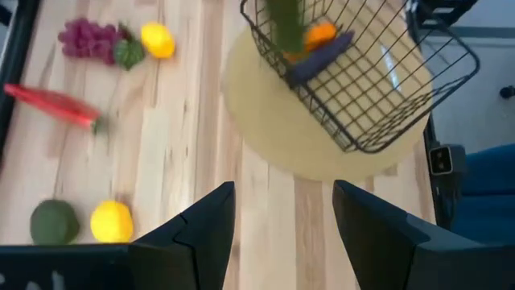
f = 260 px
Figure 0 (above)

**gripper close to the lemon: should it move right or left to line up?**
left

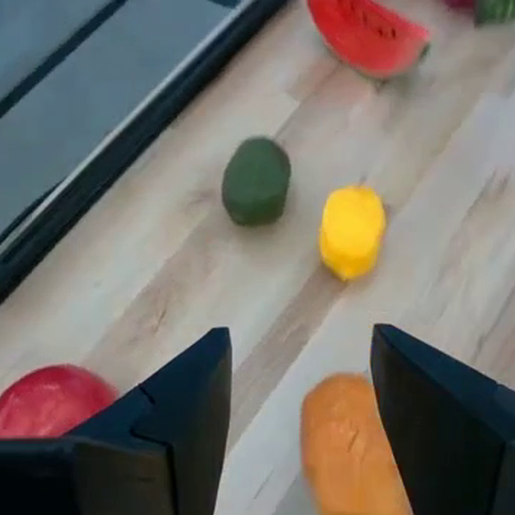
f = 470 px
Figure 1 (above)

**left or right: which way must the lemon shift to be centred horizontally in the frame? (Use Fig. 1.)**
left

